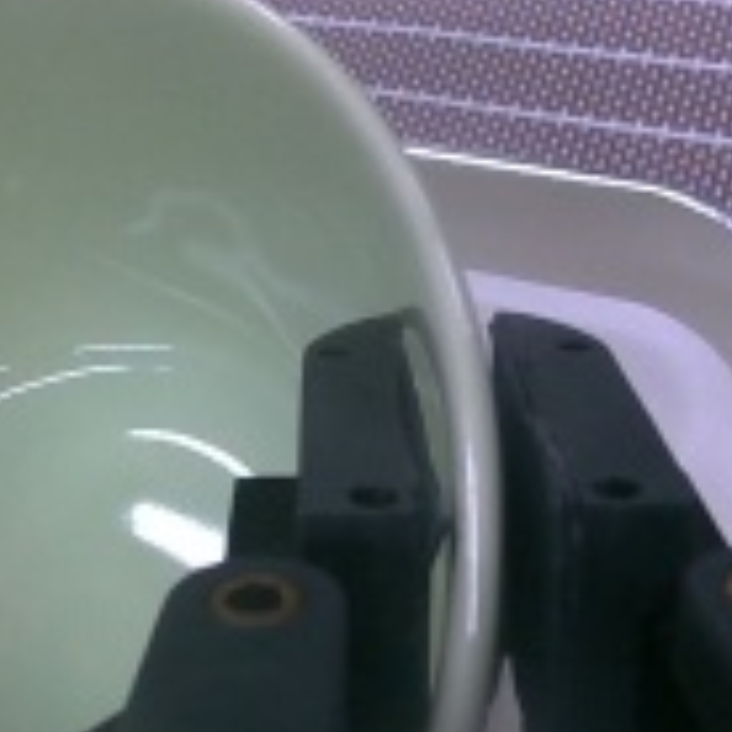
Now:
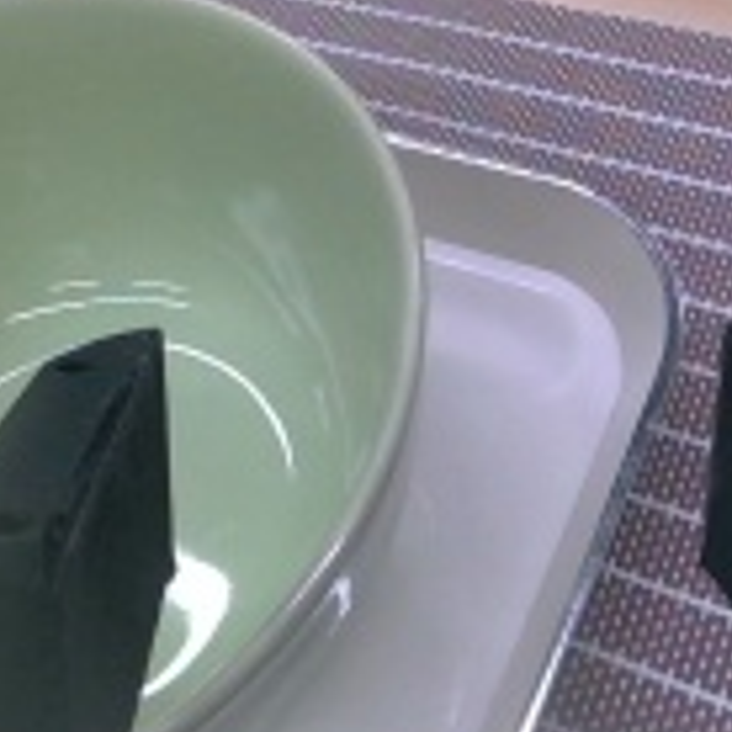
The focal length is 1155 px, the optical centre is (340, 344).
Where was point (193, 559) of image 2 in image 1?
out of view
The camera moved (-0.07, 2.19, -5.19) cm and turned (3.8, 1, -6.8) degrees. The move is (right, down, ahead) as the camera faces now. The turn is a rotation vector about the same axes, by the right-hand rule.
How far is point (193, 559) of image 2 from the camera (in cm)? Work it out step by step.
Same point in image 1: out of view, so can't triangulate
Depth by eye: about 18.9 cm
